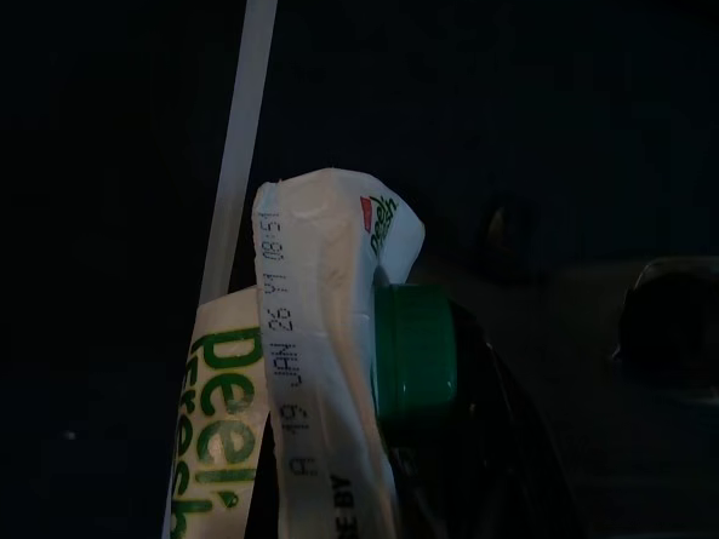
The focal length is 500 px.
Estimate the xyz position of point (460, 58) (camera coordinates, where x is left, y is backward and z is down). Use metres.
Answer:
(-0.126, -0.608, -0.265)

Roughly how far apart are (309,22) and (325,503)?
0.590m

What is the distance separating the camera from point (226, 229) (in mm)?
563

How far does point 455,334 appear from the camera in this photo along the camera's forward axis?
75 mm

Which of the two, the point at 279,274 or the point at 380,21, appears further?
the point at 380,21

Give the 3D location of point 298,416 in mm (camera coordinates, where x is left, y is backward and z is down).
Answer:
(9, -72, 22)

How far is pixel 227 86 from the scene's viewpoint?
54.6 centimetres

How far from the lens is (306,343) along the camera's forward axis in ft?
0.236

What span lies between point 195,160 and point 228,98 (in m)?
0.079

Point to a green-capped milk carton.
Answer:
(325, 373)

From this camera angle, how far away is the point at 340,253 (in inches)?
3.05

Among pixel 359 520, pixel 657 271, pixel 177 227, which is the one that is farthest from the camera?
pixel 177 227

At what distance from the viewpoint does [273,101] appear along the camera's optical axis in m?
0.566

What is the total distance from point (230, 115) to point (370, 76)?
0.564 feet

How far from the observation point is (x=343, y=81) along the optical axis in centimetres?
58.0

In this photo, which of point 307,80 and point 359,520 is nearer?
point 359,520

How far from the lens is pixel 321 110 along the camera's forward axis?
58.0cm

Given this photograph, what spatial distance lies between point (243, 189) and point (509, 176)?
1.137 feet
